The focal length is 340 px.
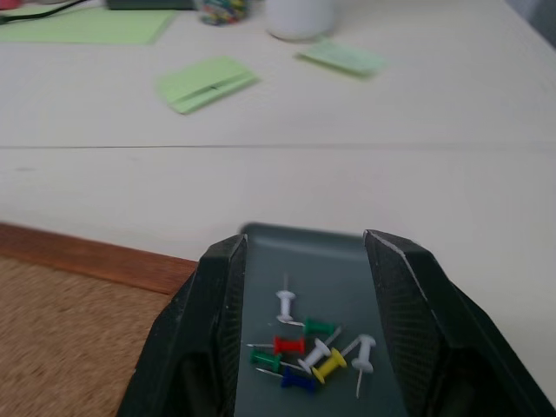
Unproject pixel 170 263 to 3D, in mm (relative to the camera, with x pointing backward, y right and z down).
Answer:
(-175, -53, 28)

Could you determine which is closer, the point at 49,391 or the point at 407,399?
the point at 407,399

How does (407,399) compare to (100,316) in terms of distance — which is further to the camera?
(100,316)

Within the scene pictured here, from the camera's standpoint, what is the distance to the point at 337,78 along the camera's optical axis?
31.5 cm

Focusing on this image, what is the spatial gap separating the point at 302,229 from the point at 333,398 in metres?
0.084

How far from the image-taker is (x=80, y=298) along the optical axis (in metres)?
0.166

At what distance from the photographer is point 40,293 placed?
169mm

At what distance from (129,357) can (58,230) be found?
10.5 centimetres

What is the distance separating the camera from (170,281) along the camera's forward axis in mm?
169

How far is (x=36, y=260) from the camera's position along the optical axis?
0.599ft

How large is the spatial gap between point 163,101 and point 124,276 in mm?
185

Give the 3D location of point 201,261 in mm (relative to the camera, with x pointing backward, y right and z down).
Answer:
(-77, -16, 12)

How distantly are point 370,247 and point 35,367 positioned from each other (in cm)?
14.9

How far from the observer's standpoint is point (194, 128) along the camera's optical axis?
27.3 centimetres

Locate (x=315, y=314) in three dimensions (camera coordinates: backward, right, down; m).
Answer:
(-0.164, 0.020, 0.051)

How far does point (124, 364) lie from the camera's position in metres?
0.144

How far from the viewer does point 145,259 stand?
0.583 feet

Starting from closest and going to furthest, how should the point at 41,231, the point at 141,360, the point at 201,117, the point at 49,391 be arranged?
the point at 141,360 < the point at 49,391 < the point at 41,231 < the point at 201,117

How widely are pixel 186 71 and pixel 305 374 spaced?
0.972 feet

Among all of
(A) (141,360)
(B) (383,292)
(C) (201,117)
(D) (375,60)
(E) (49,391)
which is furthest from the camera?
(D) (375,60)

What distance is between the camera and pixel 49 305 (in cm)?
16.4

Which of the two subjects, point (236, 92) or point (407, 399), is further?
point (236, 92)

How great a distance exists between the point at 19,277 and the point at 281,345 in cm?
14.0
